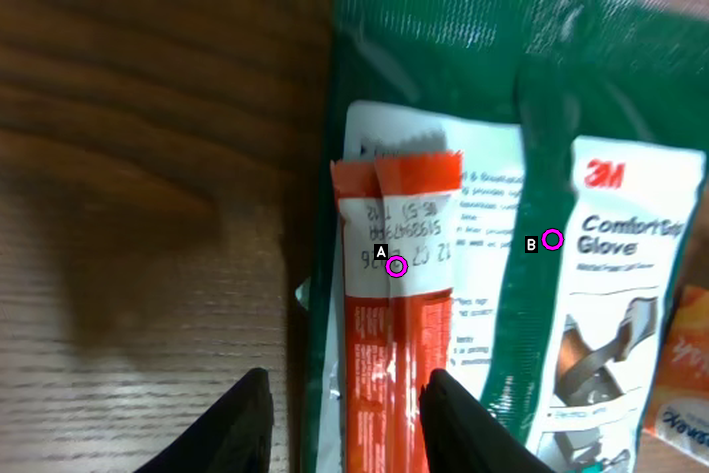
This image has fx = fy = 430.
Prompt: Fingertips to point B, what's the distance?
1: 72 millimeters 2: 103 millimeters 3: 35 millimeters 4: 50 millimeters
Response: 1

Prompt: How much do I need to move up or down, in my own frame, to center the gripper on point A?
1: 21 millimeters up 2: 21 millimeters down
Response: 1

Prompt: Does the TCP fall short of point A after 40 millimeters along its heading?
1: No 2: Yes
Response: 1

